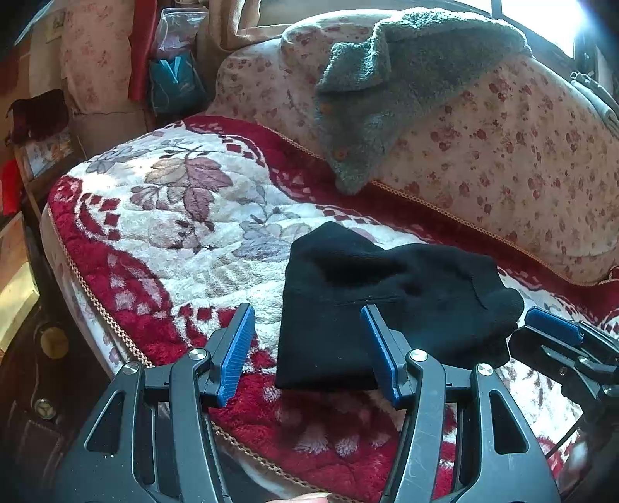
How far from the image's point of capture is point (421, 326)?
0.561 feet

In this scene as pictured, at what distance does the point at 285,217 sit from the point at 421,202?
0.28 metres

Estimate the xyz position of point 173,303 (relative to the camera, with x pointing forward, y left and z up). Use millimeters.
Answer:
(255, 162, -61)

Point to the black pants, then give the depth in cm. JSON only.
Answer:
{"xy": [387, 302], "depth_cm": 18.4}

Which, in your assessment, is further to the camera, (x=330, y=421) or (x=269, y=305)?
(x=269, y=305)

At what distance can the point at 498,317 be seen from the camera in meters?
0.15

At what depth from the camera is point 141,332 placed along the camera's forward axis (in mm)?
216

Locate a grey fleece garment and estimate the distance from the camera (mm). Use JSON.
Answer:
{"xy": [387, 89], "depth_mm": 399}

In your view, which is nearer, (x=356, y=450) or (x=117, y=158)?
(x=356, y=450)

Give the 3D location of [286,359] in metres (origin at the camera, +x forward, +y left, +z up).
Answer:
(0.157, 0.014, -0.075)

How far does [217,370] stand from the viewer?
7.1cm

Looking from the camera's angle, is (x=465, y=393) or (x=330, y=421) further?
(x=330, y=421)

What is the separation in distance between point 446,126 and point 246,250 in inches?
19.21

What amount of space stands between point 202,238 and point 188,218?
0.04 m

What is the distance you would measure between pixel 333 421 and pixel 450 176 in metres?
0.48

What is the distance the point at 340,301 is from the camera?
0.19m

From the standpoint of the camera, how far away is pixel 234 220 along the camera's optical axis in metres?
0.38

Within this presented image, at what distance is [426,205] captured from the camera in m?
0.44

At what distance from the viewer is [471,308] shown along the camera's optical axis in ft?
0.59
